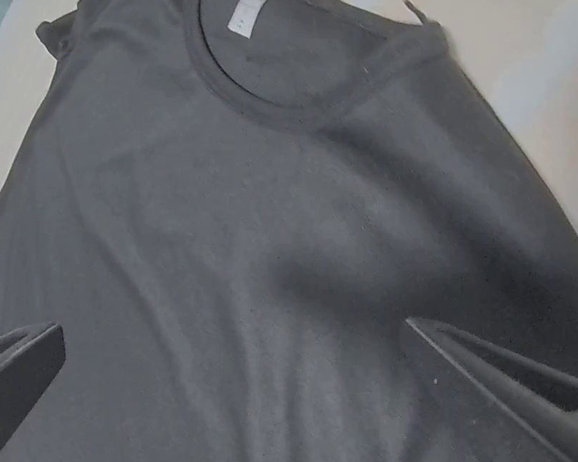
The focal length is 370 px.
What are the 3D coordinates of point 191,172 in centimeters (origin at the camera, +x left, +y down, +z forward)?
(4.9, -2.9, 18.3)

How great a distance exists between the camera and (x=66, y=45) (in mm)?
312

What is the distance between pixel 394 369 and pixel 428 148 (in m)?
0.070

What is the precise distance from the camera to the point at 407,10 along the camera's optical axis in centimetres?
12.6

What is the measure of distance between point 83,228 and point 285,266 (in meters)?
0.178

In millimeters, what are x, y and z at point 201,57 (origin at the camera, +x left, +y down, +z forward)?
(48, -97, 188)

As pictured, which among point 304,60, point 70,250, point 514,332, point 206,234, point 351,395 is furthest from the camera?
point 70,250

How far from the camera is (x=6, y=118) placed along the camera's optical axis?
49.0 cm

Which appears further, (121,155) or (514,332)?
(121,155)

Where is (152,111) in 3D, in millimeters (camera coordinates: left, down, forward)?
(85, -73, 211)

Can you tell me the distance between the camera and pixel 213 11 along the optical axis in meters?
0.187

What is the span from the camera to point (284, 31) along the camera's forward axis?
153 millimetres

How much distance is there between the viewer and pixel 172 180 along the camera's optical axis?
0.628 ft

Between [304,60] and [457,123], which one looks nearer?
[457,123]

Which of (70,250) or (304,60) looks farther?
(70,250)

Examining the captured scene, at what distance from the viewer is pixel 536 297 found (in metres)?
0.096

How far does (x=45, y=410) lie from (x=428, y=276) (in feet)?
1.012

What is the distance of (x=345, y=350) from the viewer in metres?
0.128

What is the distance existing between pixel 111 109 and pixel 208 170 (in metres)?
0.131

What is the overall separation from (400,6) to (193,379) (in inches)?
7.20

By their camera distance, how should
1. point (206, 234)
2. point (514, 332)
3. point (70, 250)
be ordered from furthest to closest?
point (70, 250) > point (206, 234) > point (514, 332)

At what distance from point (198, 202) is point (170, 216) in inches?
0.87

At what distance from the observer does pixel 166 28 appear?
0.215 metres
